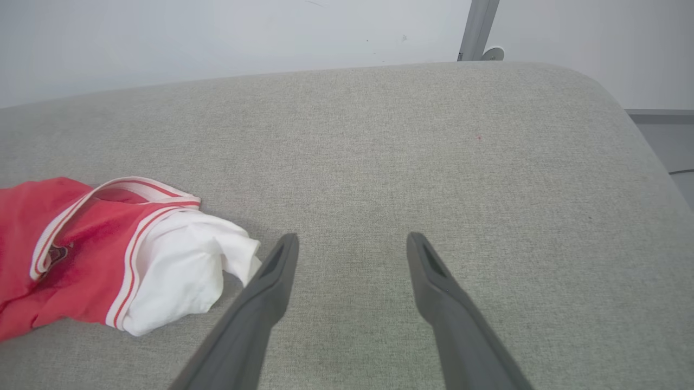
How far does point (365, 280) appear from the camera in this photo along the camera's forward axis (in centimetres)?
19.7

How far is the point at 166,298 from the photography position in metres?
0.173

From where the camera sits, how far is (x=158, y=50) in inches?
18.79

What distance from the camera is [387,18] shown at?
443 mm

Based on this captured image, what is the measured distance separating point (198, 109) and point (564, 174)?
0.391 meters

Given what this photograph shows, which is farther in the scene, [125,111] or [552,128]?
[125,111]

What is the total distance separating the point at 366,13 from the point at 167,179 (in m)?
0.393

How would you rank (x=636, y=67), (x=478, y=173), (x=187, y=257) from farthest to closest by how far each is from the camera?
(x=636, y=67)
(x=478, y=173)
(x=187, y=257)

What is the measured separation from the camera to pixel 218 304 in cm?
19.6

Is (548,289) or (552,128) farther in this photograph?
(552,128)

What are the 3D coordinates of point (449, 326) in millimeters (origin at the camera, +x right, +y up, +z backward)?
(27, -35, -71)

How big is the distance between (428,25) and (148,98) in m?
0.445

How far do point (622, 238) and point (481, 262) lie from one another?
12.1 cm

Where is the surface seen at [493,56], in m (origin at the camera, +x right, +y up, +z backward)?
(0.312, 0.294, -0.562)

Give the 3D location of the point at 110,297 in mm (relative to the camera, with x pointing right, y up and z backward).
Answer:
(-168, -73, -185)

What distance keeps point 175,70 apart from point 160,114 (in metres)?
0.261

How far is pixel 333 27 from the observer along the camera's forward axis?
1.489ft

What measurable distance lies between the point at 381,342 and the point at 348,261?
0.192ft

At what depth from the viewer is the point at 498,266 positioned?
0.650ft

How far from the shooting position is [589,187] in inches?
9.15

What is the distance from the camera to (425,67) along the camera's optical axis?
345 millimetres

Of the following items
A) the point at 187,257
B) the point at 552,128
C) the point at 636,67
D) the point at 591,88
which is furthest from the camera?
the point at 636,67

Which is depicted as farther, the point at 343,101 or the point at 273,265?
the point at 343,101
